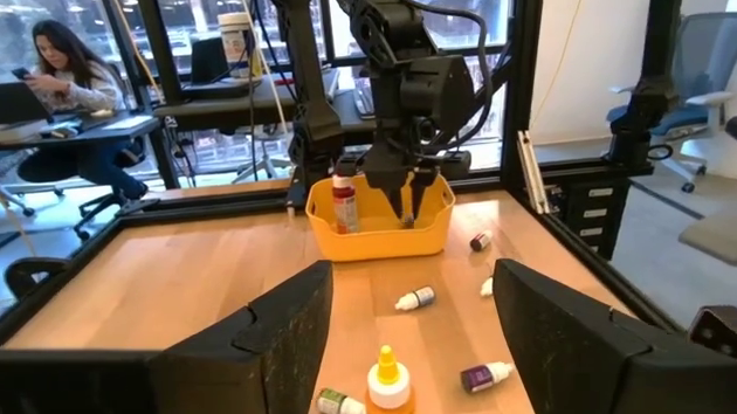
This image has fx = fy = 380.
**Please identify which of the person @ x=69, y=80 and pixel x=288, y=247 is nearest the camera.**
Pixel x=288, y=247 sits closer.

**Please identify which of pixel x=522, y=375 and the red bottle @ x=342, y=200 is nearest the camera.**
Pixel x=522, y=375 sits closer.

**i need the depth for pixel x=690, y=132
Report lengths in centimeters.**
243.0 centimeters or so.

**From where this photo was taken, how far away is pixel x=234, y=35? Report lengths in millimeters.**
I'd say 1238 millimeters.

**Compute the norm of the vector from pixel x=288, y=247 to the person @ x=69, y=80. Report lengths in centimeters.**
Just about 242.5 centimeters.

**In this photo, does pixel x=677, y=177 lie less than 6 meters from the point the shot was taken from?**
Yes

